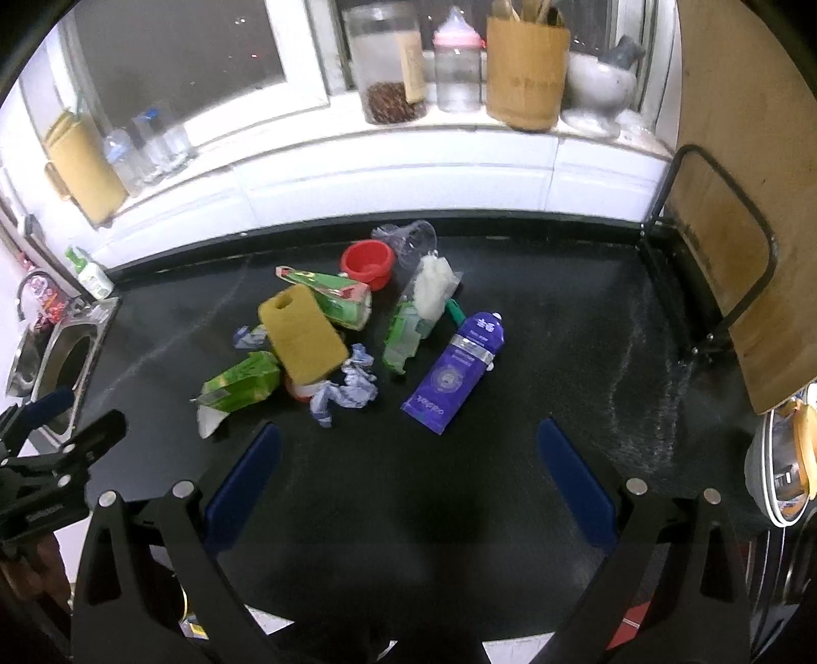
Query: To get the utensil holder at (x=526, y=77) over to the green carton at (x=240, y=383), would it have to go right or left in the image?
Result: left
Query: Horizontal position check: is the green wrapper right or left of the green carton at (x=240, y=383) in the image?
Result: right
Query: in the picture, is the purple tube down or up relative to the utensil holder at (x=526, y=77)?
Result: down
Query: Where the utensil holder at (x=526, y=77) currently is, that's where the red cup at (x=368, y=263) should go; what's the move in the camera's left/right, up/down and forward/back directions? Report lengths in centimetres. Use signs: + is right and up and forward.
Result: (+18, +19, -16)
Query: To reach the purple tube, which way would the yellow sponge need to slide across the image, right or left?
Result: right
Query: From what you can see, is the purple tube too wide to fit between fingers opened to 9.5 centimetres? Write 1 for yes and 0 for no.
Result: 0
Query: I need the image direction: is the utensil holder at (x=526, y=77) up or down from the green wrapper in this shot?
Result: up
